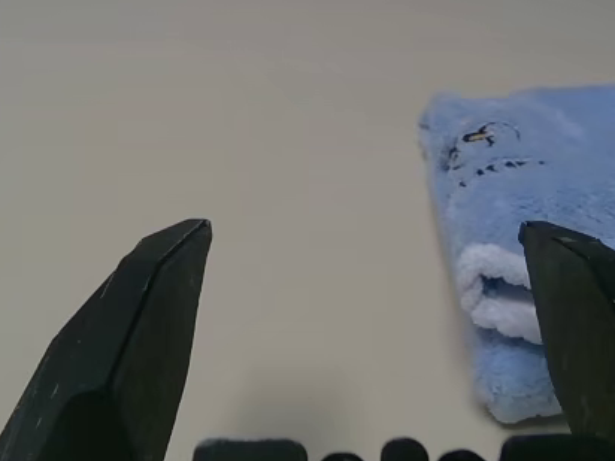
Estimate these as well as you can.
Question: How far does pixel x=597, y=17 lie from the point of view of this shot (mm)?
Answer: 482

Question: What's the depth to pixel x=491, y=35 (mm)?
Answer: 442

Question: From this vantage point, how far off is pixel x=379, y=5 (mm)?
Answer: 514

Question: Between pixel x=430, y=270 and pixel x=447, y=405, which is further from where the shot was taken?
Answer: pixel x=430, y=270

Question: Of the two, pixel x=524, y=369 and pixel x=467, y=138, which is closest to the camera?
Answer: pixel x=524, y=369

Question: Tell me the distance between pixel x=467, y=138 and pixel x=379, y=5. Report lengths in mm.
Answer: 337

